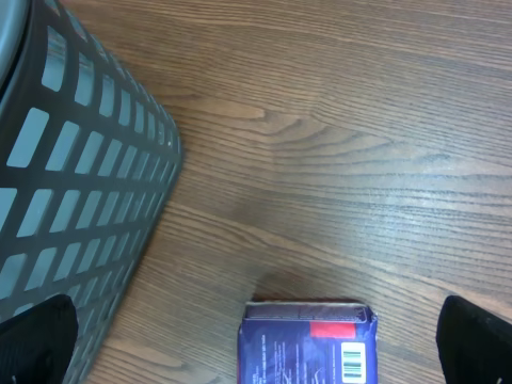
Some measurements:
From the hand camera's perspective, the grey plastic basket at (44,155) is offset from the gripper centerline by 0.7 inches up.
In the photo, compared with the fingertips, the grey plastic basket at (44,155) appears higher.
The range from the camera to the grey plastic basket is 6.4 inches.
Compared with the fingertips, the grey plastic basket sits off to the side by 3.8 inches left.
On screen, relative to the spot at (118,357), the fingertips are higher.
